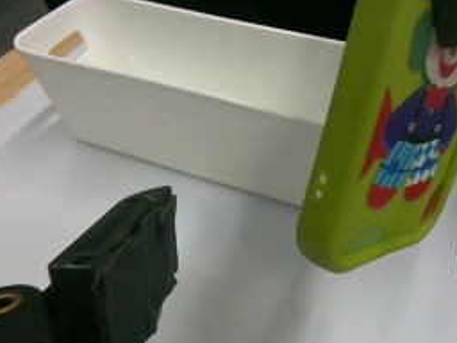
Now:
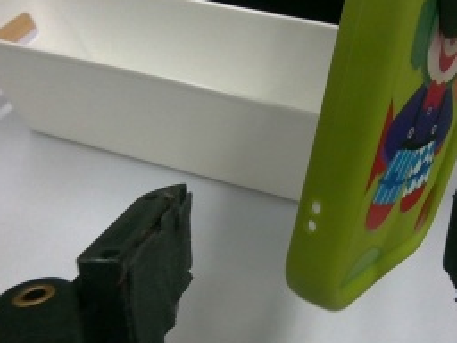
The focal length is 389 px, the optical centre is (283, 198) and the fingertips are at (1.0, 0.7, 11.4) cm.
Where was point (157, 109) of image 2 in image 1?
[191, 122]
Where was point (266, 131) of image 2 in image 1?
[287, 143]
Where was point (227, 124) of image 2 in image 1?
[249, 135]
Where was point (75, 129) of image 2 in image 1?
[115, 139]
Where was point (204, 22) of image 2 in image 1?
[235, 40]
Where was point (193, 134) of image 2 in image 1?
[221, 145]
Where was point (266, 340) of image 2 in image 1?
[278, 341]
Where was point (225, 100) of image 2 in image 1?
[248, 113]
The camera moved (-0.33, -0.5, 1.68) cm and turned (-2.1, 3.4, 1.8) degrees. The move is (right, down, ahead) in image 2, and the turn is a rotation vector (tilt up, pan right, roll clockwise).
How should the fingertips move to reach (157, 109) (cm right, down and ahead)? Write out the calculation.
Match in image 1: (191, 122)
Lens distortion: small
Without the rotation = (191, 122) rotated by (2.1, -3.4, -1.8) degrees = (163, 109)
Parallax in x = 163 - 157 = 6 px, too small to triangulate
Depth ≈ 25.3 cm
Right of the camera = (x - centre x) · depth / focal length = (157 - 283) · 25.3 / 389 = -8.2 cm
Down from the camera = (y - centre y) · depth / focal length = (109 - 198) · 25.3 / 389 = -5.8 cm
Offset = (right, down, depth) - fingertips = (-8.2, -5.8, 25.3) - (1.0, 0.7, 11.4) = (-9.2, -6.5, 13.9) cm
Between the fingers? no
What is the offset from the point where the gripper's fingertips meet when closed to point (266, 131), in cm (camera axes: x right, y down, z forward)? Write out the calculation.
Match in image 1: (287, 143)
Lens distortion: small
Without the rotation = (287, 143) rotated by (2.1, -3.4, -1.8) degrees = (262, 129)
Parallax in x = 262 - 266 = -4 px, too small to triangulate
Depth ≈ 23.9 cm
Right of the camera = (x - centre x) · depth / focal length = (266 - 283) · 23.9 / 389 = -1.0 cm
Down from the camera = (y - centre y) · depth / focal length = (131 - 198) · 23.9 / 389 = -4.1 cm
Offset = (right, down, depth) - fingertips = (-1.0, -4.1, 23.9) - (1.0, 0.7, 11.4) = (-2.0, -4.8, 12.5) cm
Between the fingers? no
